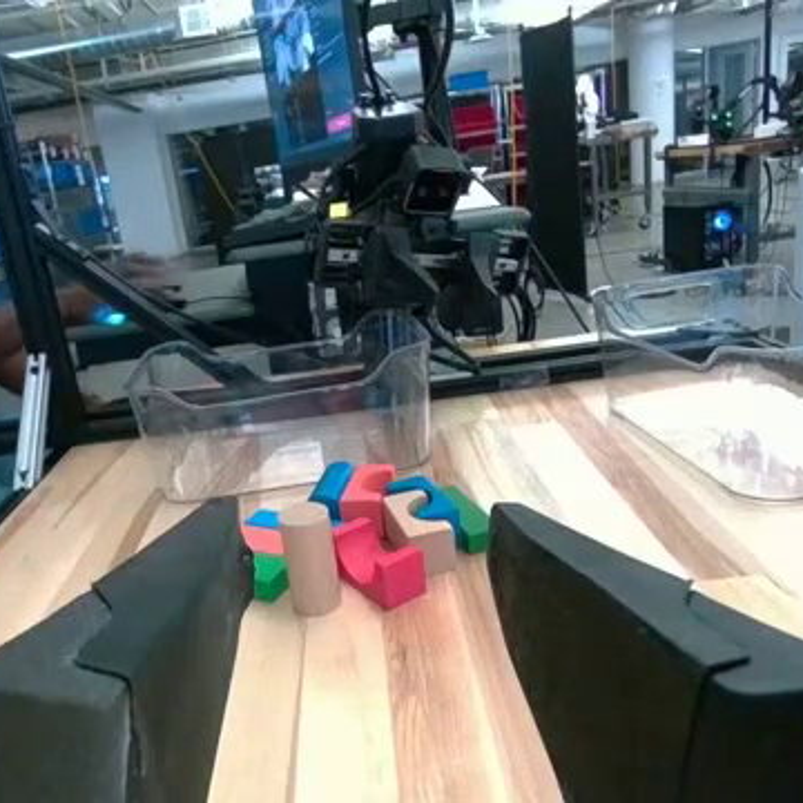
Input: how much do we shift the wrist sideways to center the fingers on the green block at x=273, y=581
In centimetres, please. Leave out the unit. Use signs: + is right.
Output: -2.8
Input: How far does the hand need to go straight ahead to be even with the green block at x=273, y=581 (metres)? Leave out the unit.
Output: 0.276
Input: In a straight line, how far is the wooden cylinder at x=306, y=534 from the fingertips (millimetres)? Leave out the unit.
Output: 305
